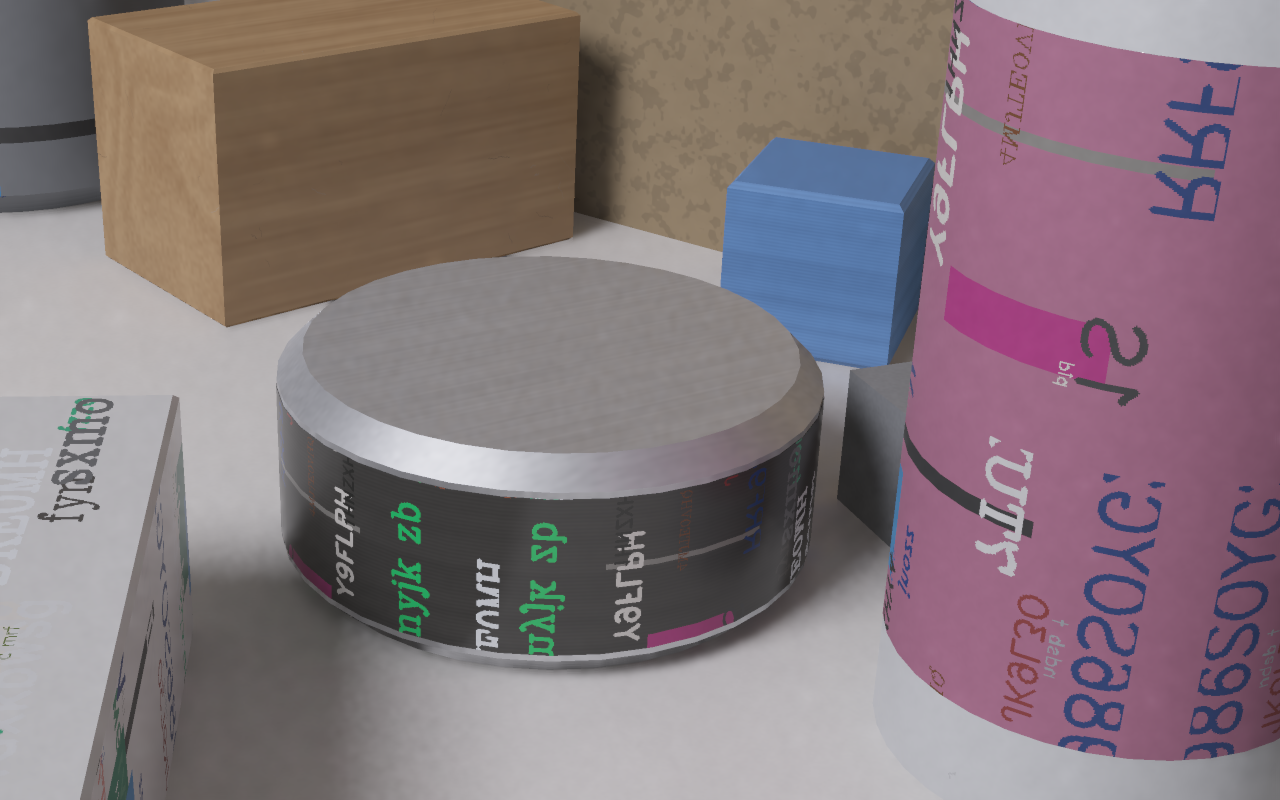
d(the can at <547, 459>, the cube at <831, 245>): 12.7 cm
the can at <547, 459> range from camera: 25.6 cm
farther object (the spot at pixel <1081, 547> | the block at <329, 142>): the block at <329, 142>
